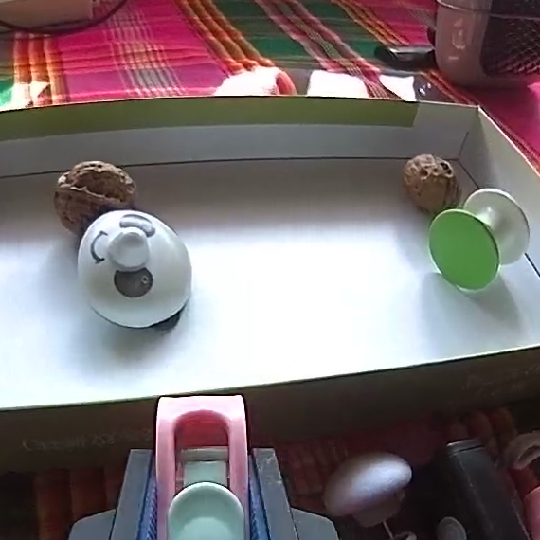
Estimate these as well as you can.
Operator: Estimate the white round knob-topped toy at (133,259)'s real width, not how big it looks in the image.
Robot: 38 mm
